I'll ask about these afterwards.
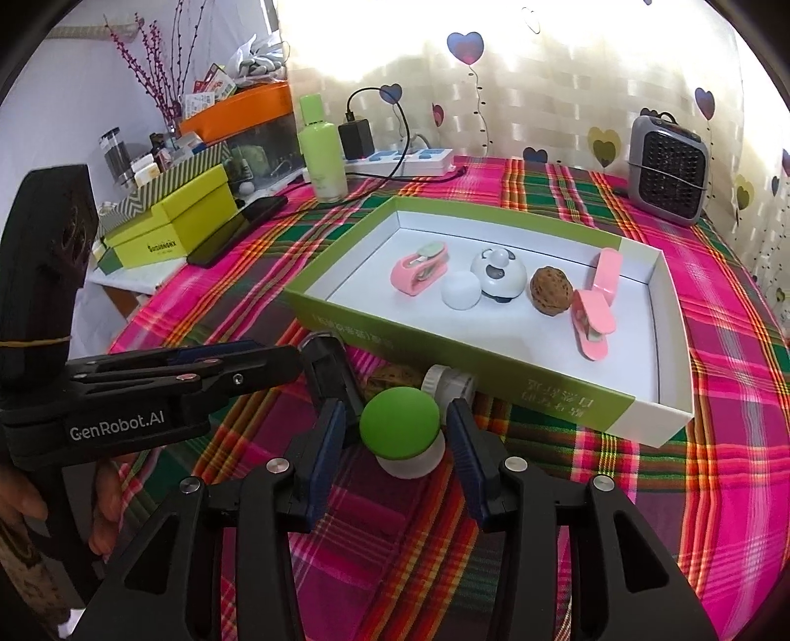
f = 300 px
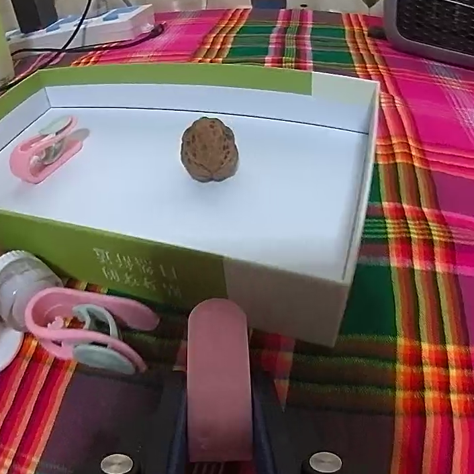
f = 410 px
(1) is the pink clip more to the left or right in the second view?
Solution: left
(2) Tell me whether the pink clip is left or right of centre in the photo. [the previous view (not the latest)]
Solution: right
